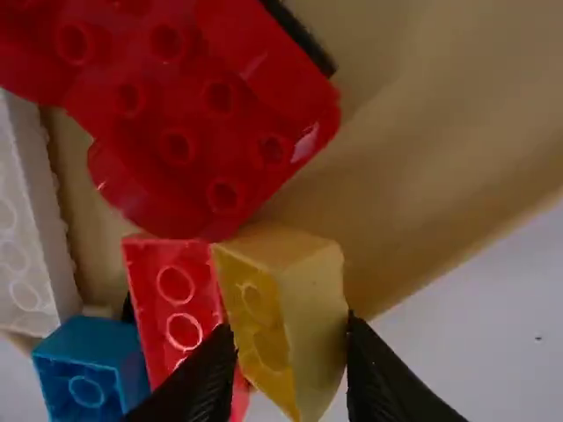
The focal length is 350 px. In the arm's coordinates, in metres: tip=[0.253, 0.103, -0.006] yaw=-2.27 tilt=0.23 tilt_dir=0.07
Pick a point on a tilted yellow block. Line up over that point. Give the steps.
Tilted yellow block: pixel (317, 316)
Going straight down, the gripper lands at: (290, 339)
Gap right in the picture ≈ 0.008 m
Gap up in the picture ≈ 0.012 m
Picture right, in the arm's axes = (cos(yaw), sin(yaw)) = (cos(-2.27), sin(-2.27)) = (-0.644, -0.765)
Picture up, in the arm's axes = (-sin(yaw), cos(yaw)) = (0.765, -0.644)
Move = gap right × picture right + gap up × picture up = 0.008 × (-0.644, -0.765) + 0.012 × (0.765, -0.644) = (0.004, -0.014) m
New position = tip + move = (0.253, 0.103) + (0.004, -0.014) = (0.257, 0.089) m
Length of the move = √(0.004² + (-0.014)²) = 0.015 m
Lined up before moving (within 0.02 m)? 0.015 < 0.02, so yes
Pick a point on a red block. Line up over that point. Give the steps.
Red block: pixel (175, 307)
Going straight down, the gripper lands at: (290, 339)
Gap right in the picture ≈ -0.034 m
Gap up in the picture ≈ 0.005 m
Picture right, in the arm's axes = (cos(yaw), sin(yaw)) = (cos(-2.27), sin(-2.27)) = (-0.644, -0.765)
Picture up, in the arm's axes = (-sin(yaw), cos(yaw)) = (0.765, -0.644)
Move = gap right × picture right + gap up × picture up = -0.034 × (-0.644, -0.765) + 0.005 × (0.765, -0.644) = (0.026, 0.023) m
New position = tip + move = (0.253, 0.103) + (0.026, 0.023) = (0.279, 0.126) m
Length of the move = √(0.026² + 0.023²) = 0.035 m
Lined up before moving (within 0.02 m)? 0.035 ≥ 0.02, so no
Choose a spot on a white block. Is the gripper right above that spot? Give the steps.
White block: pixel (26, 255)
Going straight down, the gripper lands at: (290, 339)
Gap right in the picture ≈ -0.091 m
Gap up in the picture ≈ 0.015 m
Picture right, in the arm's axes = (cos(yaw), sin(yaw)) = (cos(-2.27), sin(-2.27)) = (-0.644, -0.765)
Picture up, in the arm's axes = (-sin(yaw), cos(yaw)) = (0.765, -0.644)
Move = gap right × picture right + gap up × picture up = -0.091 × (-0.644, -0.765) + 0.015 × (0.765, -0.644) = (0.070, 0.060) m
New position = tip + move = (0.253, 0.103) + (0.070, 0.060) = (0.323, 0.163) m
Length of the move = √(0.070² + 0.060²) = 0.092 m
Lined up (within 0.02 m)? 0.092 ≥ 0.02, so no
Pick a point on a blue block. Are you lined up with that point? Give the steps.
Blue block: pixel (88, 361)
Going straight down, the gripper lands at: (290, 339)
Gap right in the picture ≈ -0.061 m
Gap up in the picture ≈ -0.012 m
Picture right, in the arm's axes = (cos(yaw), sin(yaw)) = (cos(-2.27), sin(-2.27)) = (-0.644, -0.765)
Picture up, in the arm's axes = (-sin(yaw), cos(yaw)) = (0.765, -0.644)
Move = gap right × picture right + gap up × picture up = -0.061 × (-0.644, -0.765) + (-0.012) × (0.765, -0.644) = (0.030, 0.054) m
New position = tip + move = (0.253, 0.103) + (0.030, 0.054) = (0.283, 0.157) m
Length of the move = √(0.030² + 0.054²) = 0.062 m
Lined up (within 0.02 m)? 0.062 ≥ 0.02, so no
